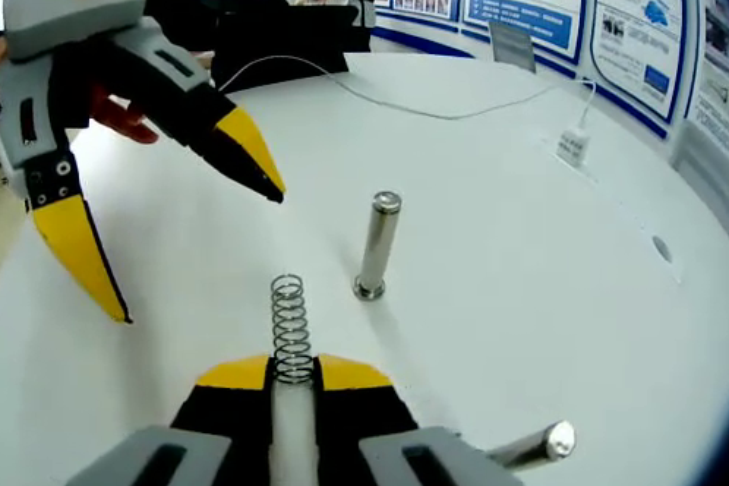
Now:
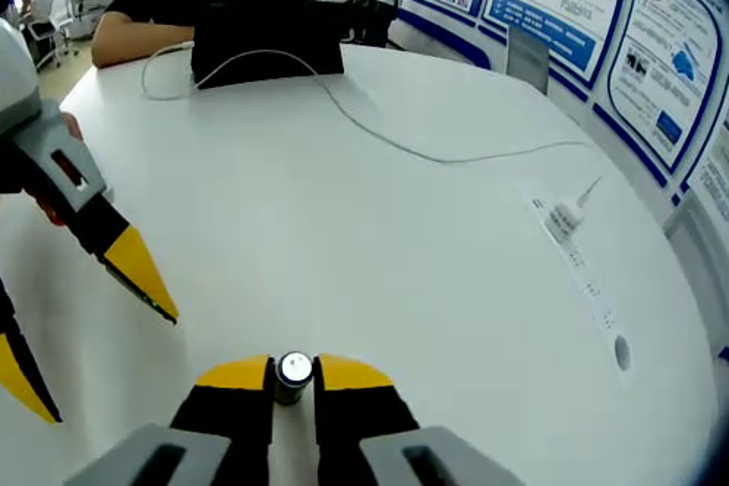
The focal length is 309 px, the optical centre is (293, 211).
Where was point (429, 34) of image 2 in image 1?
[416, 47]
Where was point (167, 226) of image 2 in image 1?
[217, 180]
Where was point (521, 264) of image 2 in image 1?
[546, 180]
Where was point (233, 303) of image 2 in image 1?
[295, 225]
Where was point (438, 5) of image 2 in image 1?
[419, 18]
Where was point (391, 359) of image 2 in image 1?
[457, 251]
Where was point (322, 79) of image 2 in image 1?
[331, 76]
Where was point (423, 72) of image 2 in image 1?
[418, 64]
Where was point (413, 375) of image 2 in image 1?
[483, 262]
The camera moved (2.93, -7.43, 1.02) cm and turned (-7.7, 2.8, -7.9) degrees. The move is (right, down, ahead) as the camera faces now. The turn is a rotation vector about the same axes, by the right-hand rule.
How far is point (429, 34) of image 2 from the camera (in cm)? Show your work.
Match in image 1: (416, 47)
Lens distortion: too large to triangulate
Depth by eye ≈ 252.4 cm
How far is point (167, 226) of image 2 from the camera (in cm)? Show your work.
Match in image 1: (217, 180)
Lens distortion: too large to triangulate
Depth by eye ≈ 21.6 cm
